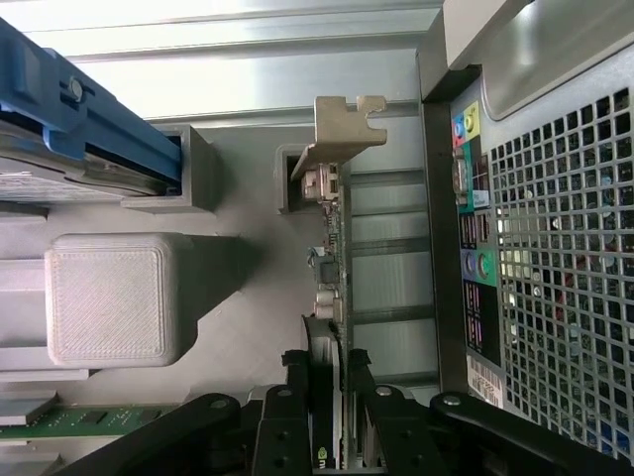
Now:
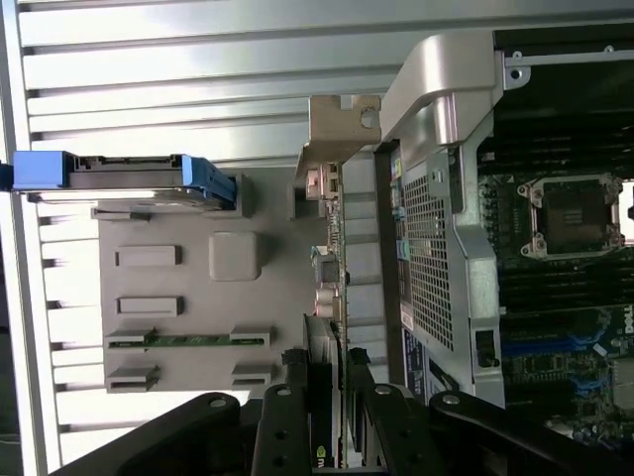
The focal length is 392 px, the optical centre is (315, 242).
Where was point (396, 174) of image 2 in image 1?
[467, 133]
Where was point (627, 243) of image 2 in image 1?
out of view
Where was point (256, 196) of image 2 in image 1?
[224, 175]
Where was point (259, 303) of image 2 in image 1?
[230, 353]
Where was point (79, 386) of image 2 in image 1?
out of view
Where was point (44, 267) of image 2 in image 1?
out of view
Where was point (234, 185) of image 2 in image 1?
[178, 151]
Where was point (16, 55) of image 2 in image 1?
out of view
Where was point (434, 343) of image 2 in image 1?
hidden
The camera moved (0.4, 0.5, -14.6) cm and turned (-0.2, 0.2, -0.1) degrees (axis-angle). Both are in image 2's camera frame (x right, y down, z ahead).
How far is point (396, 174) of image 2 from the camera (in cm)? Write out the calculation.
In image 1: (467, 133)
Lens distortion: small
Without the rotation = (467, 133) rotated by (0.2, -0.2, 0.1) degrees = (466, 132)
Disparity in x = 466 − 396 = 70 px
Pixels from centre = 466 − 315 = 151 px
Depth = (focal length × move right − pixels from centre × move ahead) ÷ disparity = (392 × 0.4 − 151 × (-14.6)) ÷ 70 = (156.8 − (-2204.6)) ÷ 70 = 2361.4 ÷ 70 = 33.7 cm
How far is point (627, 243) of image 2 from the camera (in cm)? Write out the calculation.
In image 1: out of view, so can't triangulate
Depth ≈ 35.0 cm
